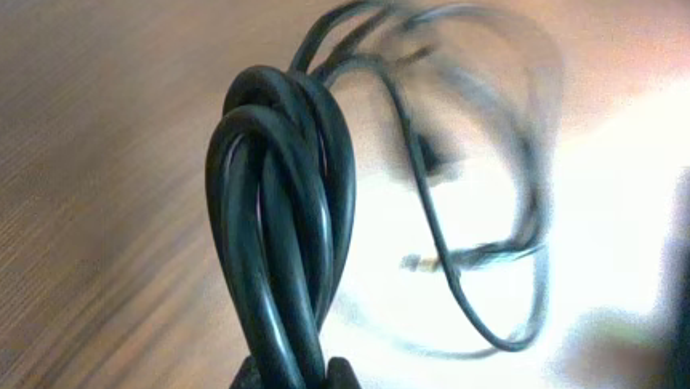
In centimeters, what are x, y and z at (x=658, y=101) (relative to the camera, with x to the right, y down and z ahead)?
(28.6, -8.5, 49.6)

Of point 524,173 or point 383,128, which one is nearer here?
point 383,128

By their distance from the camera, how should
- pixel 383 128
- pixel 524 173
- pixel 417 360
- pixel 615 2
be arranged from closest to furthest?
pixel 417 360 → pixel 383 128 → pixel 524 173 → pixel 615 2

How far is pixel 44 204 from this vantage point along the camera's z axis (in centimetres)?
20.4

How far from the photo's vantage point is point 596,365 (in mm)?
352

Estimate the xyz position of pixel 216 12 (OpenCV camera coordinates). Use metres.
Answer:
(-0.068, -0.097, 0.273)

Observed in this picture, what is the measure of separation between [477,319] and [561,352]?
0.233ft

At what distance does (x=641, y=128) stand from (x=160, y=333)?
0.43 m

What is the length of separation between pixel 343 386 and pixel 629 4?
22.03 inches

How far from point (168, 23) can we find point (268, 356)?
0.22 m

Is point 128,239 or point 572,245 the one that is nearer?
point 128,239

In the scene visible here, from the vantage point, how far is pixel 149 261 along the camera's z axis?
0.720 ft

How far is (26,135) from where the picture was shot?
0.680ft

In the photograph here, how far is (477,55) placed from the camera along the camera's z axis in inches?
14.83

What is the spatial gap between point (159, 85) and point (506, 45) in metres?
0.27

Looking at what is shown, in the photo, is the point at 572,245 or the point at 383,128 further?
the point at 572,245

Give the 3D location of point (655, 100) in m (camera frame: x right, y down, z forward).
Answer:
(0.281, -0.086, 0.492)

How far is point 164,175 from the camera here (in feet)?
0.77

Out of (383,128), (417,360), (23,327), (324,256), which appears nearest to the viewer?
(324,256)

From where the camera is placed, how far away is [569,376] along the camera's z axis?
335mm

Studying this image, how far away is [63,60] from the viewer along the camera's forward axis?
0.22 meters

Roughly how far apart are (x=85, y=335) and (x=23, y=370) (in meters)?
0.03

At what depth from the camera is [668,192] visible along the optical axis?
460 millimetres
